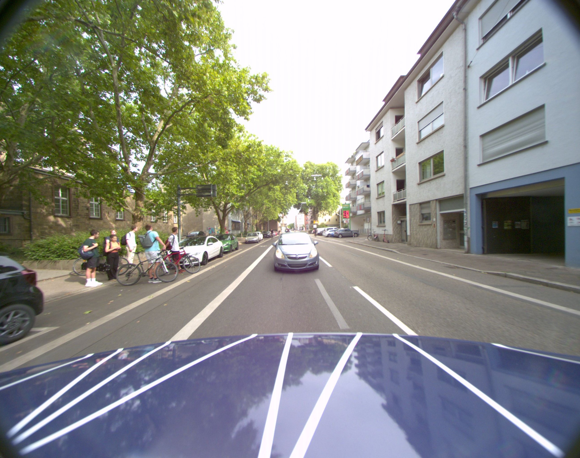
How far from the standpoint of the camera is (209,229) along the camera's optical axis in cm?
4623

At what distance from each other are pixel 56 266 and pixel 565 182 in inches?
743

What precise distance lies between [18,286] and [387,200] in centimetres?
2093

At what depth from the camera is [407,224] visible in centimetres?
1569

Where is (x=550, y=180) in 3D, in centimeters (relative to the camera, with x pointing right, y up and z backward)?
(910, 179, -713)

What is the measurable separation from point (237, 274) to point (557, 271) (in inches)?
441

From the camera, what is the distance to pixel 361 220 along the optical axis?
47802 millimetres

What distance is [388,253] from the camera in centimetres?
1399

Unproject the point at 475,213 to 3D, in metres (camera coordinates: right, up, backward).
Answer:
(9.10, 0.89, -10.07)

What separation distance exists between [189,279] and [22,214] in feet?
74.9

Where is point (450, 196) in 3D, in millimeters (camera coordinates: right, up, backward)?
(9021, 2005, -11556)

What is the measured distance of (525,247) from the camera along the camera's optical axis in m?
9.86

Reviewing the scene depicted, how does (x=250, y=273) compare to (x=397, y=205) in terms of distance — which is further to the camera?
(x=397, y=205)

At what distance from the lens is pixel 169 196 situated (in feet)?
82.5

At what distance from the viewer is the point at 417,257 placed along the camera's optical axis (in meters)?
11.4

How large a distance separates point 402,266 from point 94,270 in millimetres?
11559

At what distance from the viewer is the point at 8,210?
18237 millimetres

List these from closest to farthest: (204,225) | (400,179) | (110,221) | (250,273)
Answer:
(250,273), (400,179), (110,221), (204,225)

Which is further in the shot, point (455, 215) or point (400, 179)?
point (400, 179)

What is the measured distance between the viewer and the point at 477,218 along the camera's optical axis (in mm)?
10009

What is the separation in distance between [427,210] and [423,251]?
110 inches

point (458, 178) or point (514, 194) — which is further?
point (458, 178)

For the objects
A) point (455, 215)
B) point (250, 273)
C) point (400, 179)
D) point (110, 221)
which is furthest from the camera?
point (110, 221)
